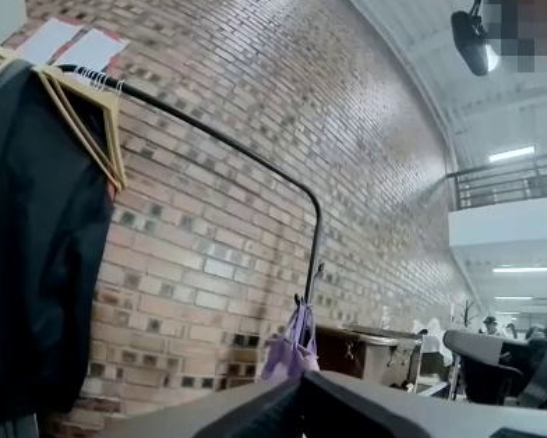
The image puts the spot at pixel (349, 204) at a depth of 1.33 m.
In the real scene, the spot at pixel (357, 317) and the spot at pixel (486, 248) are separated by 3.45 m, point to point.
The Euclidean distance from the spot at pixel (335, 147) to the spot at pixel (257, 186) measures 0.71 m.
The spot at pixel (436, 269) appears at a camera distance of 2.24 m.
